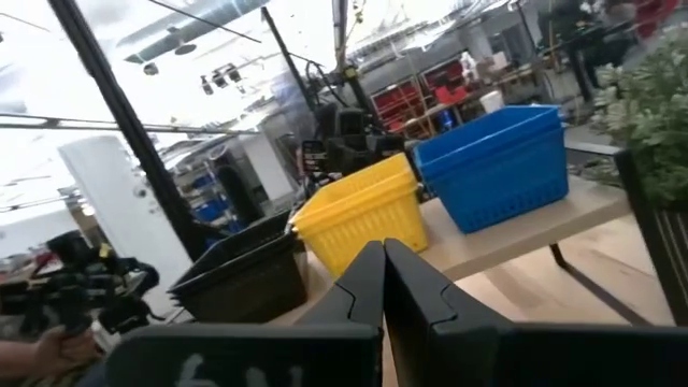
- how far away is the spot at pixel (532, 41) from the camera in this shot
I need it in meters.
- The camera is separated from the spot at pixel (532, 41) by 4.147 meters.
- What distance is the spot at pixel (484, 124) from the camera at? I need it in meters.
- The z-distance from the camera to the spot at pixel (484, 124) is 0.389 meters.
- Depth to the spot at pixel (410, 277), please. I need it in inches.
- The camera sees the spot at pixel (410, 277) at a depth of 3.0 inches.
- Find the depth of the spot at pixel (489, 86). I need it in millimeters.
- From the lens, the spot at pixel (489, 86) is about 4357 millimeters away.
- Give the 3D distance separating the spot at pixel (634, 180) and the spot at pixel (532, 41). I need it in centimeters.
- The vector from the spot at pixel (634, 180) to the spot at pixel (532, 41) has a length of 479.0 centimeters.
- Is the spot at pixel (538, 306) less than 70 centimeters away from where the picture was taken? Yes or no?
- yes
